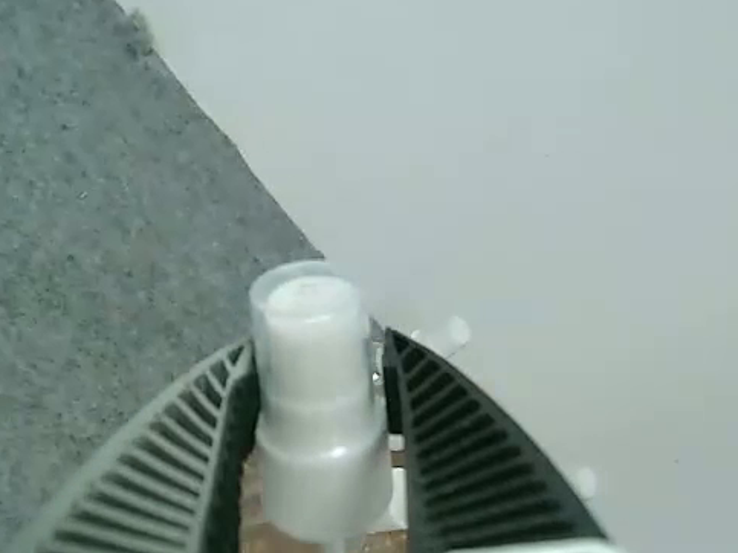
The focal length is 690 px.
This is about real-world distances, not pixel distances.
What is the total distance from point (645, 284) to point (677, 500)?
7.40 inches

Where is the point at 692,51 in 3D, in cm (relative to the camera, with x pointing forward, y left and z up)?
(40.3, -18.6, 13.0)

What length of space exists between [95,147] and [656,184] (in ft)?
1.100

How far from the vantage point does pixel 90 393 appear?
293 mm

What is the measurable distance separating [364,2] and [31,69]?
0.210m

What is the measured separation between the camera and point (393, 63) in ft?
1.523

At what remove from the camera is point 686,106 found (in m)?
0.416

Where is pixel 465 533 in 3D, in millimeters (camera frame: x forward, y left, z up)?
(86, -12, -32)

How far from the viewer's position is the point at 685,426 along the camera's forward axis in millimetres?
511

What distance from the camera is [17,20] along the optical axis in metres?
0.359

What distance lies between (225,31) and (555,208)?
26.4 centimetres

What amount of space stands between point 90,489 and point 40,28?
13.80 inches

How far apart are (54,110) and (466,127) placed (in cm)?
25.5

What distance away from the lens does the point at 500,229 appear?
491 mm

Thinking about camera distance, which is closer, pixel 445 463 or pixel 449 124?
pixel 445 463

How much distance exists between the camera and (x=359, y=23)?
18.09 inches

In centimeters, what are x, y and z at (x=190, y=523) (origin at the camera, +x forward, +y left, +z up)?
(8.7, 2.3, -3.1)

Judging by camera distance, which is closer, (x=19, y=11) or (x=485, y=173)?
(x=19, y=11)

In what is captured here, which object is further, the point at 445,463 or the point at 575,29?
the point at 575,29

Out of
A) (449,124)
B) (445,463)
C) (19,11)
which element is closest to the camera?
(445,463)

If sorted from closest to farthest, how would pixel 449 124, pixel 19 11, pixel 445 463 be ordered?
1. pixel 445 463
2. pixel 19 11
3. pixel 449 124

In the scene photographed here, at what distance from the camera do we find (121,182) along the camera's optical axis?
361mm

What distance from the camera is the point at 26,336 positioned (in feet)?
0.934
